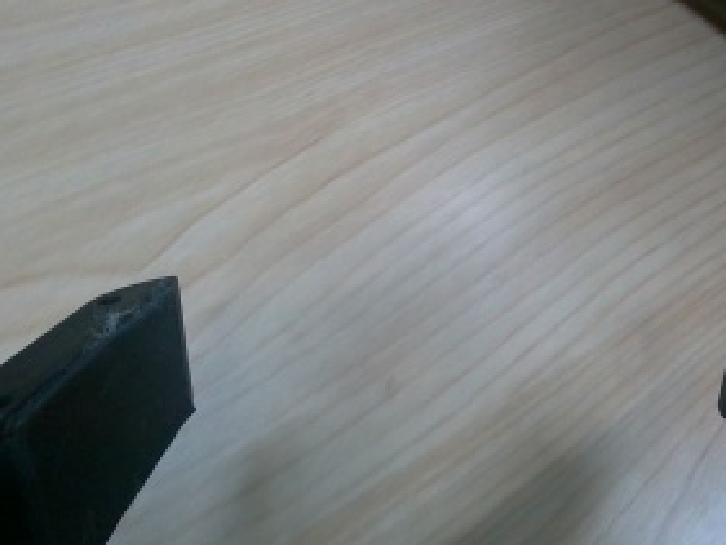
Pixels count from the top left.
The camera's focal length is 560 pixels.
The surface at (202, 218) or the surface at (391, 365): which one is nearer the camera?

the surface at (391, 365)

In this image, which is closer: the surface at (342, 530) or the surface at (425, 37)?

the surface at (342, 530)

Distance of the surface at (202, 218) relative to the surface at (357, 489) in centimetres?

7.8 centimetres

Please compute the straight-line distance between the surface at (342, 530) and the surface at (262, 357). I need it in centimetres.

4.1 centimetres

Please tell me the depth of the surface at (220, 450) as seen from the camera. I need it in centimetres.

11.8 centimetres

